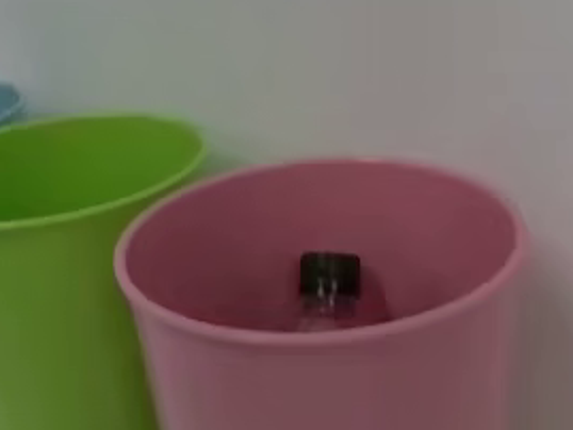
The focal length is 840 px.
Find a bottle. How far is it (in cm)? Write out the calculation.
Position in the image: (329, 290)
Opposite edges: (299, 291), (382, 291)
Apparent size = 382 - 299 = 83 px
True size ≈ 4.1 cm
Distance = focal length * true size / apparent size = 840 * 4.1 / 83 = 41.5 cm
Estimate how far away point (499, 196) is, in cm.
34.5
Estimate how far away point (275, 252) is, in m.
0.413
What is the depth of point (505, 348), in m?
0.323
